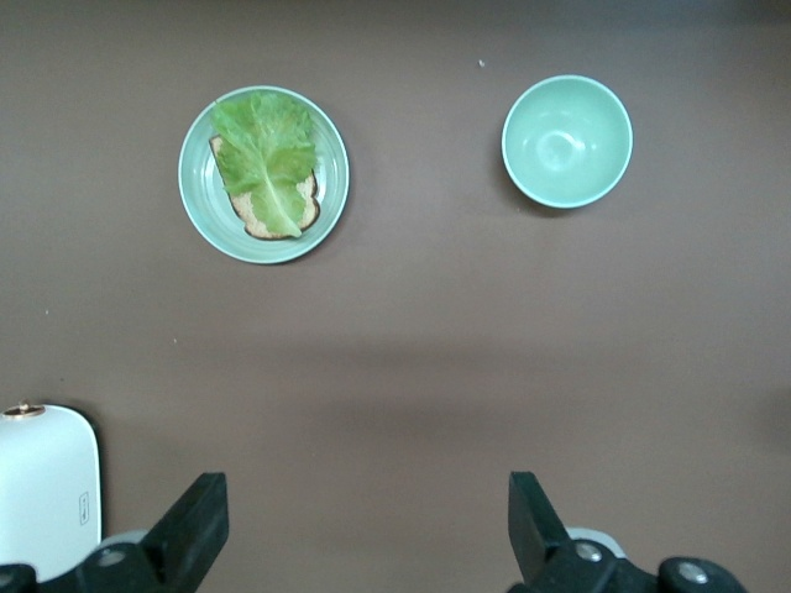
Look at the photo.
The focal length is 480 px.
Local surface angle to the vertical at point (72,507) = 1 deg
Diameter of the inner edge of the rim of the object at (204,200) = 18.5 centimeters
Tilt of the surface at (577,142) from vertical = 75 deg
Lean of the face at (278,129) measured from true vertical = 75 deg
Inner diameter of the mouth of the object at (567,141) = 12.3 centimeters
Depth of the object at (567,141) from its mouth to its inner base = 3.4 centimeters
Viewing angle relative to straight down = 6 deg
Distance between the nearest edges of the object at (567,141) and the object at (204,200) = 17.2 centimeters
